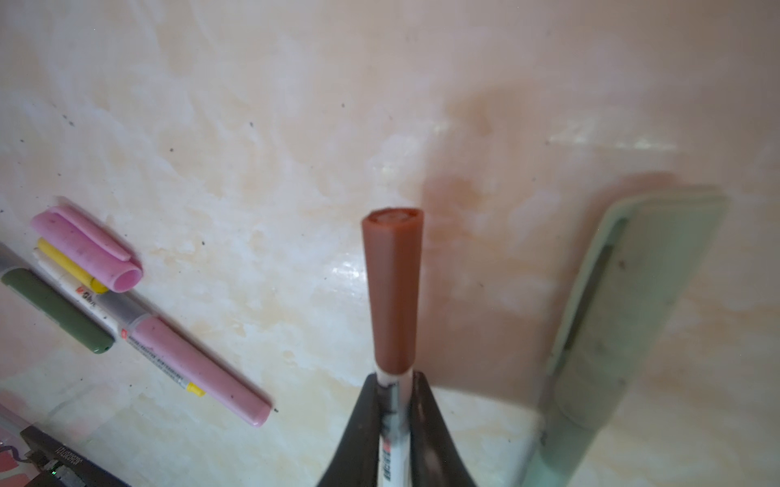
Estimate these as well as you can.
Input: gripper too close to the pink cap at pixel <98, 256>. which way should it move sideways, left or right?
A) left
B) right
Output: B
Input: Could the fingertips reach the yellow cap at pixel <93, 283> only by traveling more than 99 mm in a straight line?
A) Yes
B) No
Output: A
